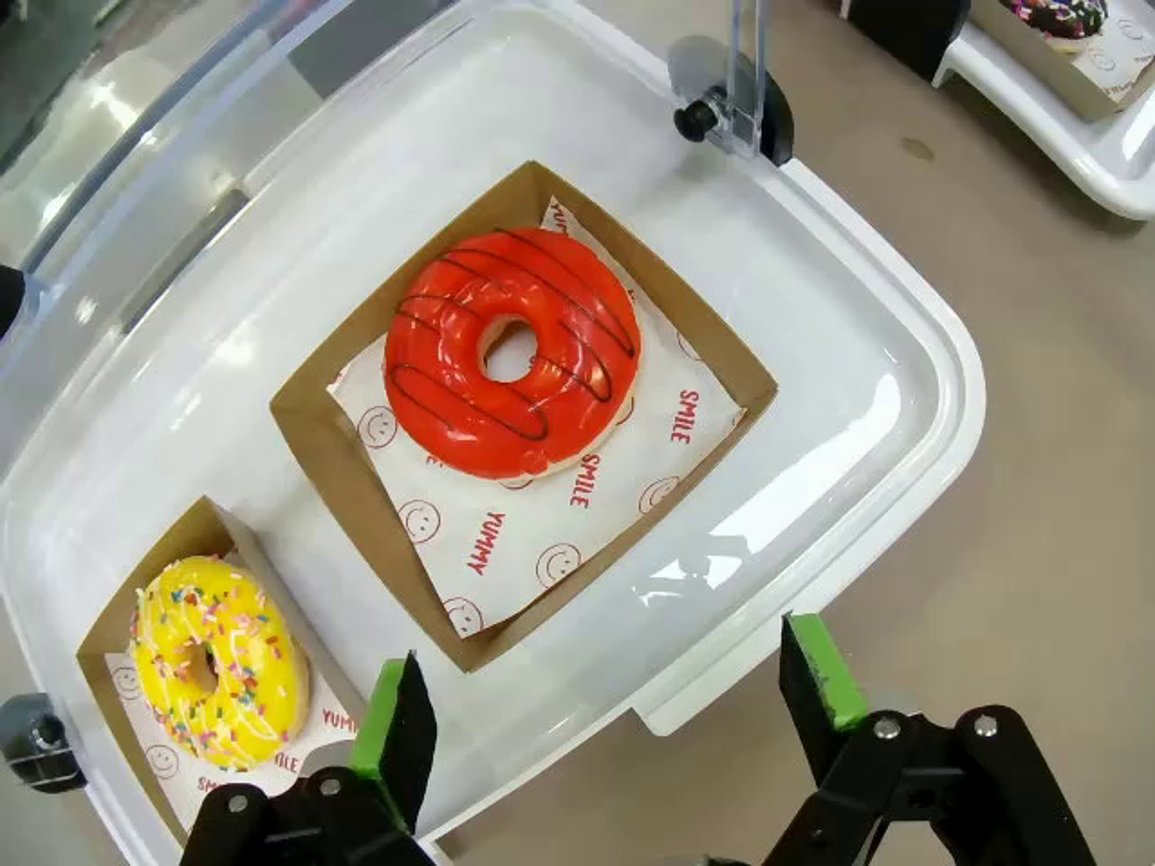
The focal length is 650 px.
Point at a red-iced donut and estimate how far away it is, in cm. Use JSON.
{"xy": [491, 428], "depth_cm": 21.8}
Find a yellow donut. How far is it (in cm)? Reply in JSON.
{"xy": [222, 672], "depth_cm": 22.1}
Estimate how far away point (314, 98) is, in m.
0.267
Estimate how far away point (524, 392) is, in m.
0.218
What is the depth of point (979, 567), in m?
0.221
